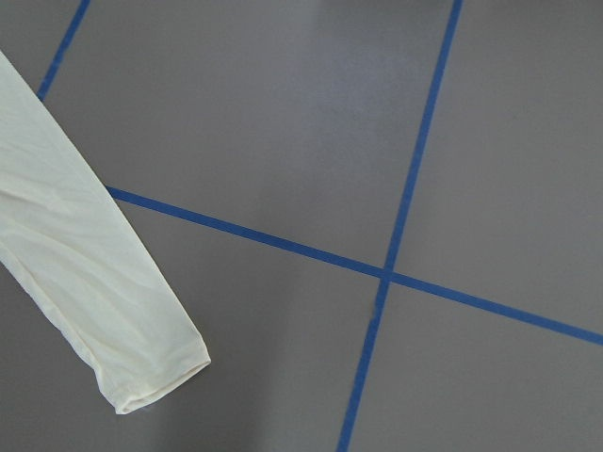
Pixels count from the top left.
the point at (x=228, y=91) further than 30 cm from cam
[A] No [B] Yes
[B]
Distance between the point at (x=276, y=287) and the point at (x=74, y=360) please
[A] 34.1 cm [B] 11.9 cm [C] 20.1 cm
[C]
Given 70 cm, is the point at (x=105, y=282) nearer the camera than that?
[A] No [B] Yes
[B]
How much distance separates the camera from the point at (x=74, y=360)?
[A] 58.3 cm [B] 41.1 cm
[B]
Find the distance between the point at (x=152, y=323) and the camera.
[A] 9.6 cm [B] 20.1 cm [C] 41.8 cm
[C]
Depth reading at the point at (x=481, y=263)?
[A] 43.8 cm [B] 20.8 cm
[A]
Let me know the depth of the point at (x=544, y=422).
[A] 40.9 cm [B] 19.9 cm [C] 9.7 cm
[A]
